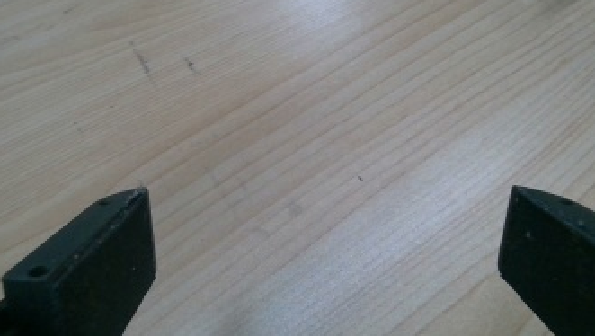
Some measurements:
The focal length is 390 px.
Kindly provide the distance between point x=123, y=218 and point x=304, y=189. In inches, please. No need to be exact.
4 in

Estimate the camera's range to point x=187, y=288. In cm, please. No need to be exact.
14 cm

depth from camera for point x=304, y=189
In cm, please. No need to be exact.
16 cm

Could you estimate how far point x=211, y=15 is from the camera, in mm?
224 mm

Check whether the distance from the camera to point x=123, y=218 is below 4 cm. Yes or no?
no

